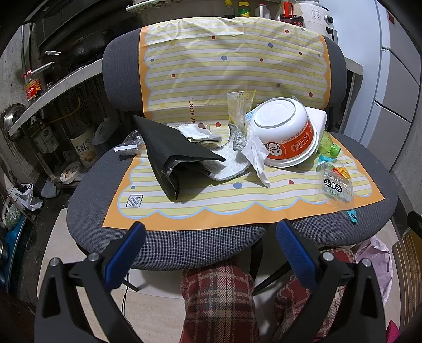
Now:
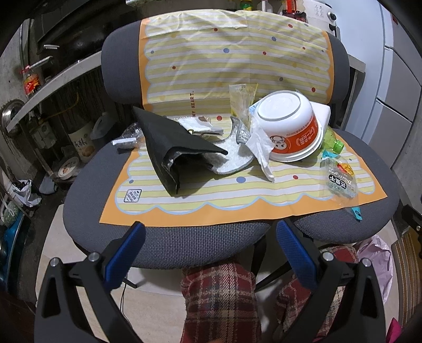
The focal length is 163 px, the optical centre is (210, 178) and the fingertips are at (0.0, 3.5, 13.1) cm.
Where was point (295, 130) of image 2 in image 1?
[290, 136]
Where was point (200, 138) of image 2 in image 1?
[198, 146]
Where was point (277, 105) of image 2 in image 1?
[272, 113]
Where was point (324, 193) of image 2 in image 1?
[319, 197]
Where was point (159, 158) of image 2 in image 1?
[159, 165]
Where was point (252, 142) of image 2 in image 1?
[247, 149]
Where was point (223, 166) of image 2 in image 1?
[221, 172]
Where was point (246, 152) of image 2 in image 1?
[243, 158]
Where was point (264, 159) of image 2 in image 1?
[260, 166]
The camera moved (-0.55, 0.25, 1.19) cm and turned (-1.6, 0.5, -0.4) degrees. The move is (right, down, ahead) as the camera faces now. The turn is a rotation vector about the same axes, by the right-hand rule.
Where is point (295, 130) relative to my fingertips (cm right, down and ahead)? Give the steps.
Same point in image 1: (290, 136)
Lens distortion: too large to triangulate
Depth by eye ≈ 22.6 cm
Right of the camera ≈ 13.5 cm
Down from the camera ≈ -7.6 cm
From the fingertips = (right, down, depth) - fingertips = (13.5, -7.6, 22.6) - (0.0, 3.5, 13.1) = (13.5, -11.1, 9.5) cm
Between the fingers? no
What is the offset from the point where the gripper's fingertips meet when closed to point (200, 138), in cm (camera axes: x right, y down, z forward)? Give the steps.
Same point in image 1: (198, 146)
Lens distortion: small
With the camera's turn undone = (198, 146) rotated by (1.6, -0.5, 0.4) degrees = (197, 141)
Shift in x = 197 - 200 = -3 px, too small to triangulate
Depth by eye ≈ 28.2 cm
Right of the camera ≈ -1.9 cm
Down from the camera ≈ -6.9 cm
From the fingertips = (right, down, depth) - fingertips = (-1.9, -6.9, 28.2) - (0.0, 3.5, 13.1) = (-1.9, -10.4, 15.1) cm
Between the fingers? no
